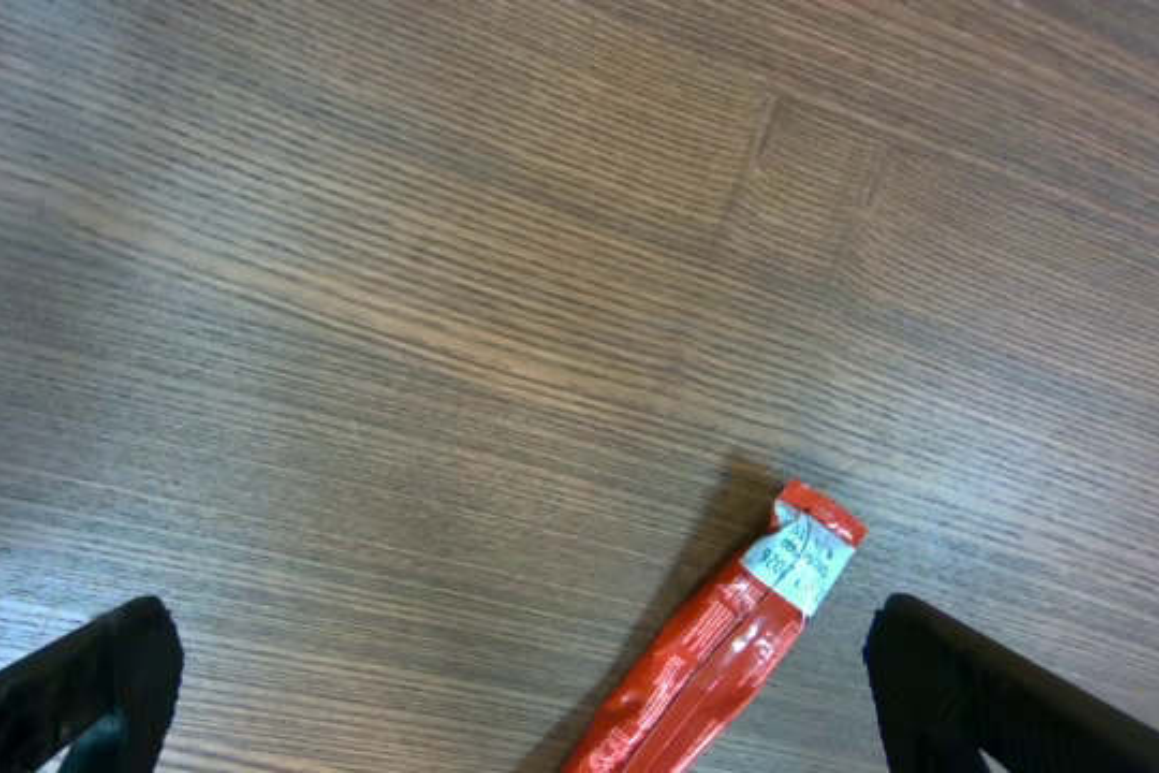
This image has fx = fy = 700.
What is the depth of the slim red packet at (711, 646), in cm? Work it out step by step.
Actual size ~ 3.0 cm
Edge pixels: (674, 617), (761, 686)
Apparent size = sqrt((761 - 674)**2 + (686 - 617)**2) = 111 px
Distance from the camera = focal length * actual size / apparent size = 700 * 3.0 / 111 = 18.9 cm
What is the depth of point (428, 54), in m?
0.176
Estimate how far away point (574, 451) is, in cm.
19.5
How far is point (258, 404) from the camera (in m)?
0.180
